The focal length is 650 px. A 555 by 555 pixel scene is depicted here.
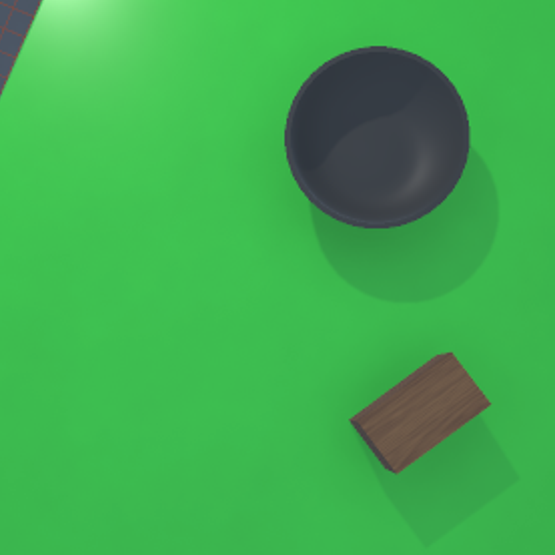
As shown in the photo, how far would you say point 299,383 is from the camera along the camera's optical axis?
0.36 metres

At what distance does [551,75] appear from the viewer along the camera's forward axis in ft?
1.34

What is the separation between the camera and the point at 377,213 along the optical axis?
1.234 ft

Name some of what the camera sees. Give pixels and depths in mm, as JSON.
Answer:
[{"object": "block", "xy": [419, 411], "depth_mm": 342}, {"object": "bowl", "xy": [377, 137], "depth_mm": 391}]

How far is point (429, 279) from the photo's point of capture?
382mm

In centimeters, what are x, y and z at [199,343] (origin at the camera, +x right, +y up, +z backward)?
(-4.5, -3.8, -36.6)

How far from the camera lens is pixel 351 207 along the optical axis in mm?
378

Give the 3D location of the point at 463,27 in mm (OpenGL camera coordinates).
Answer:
(103, 138, -411)

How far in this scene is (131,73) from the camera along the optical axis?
1.289 feet

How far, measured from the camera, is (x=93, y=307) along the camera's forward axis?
0.36 metres

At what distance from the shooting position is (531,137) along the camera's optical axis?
0.40 m
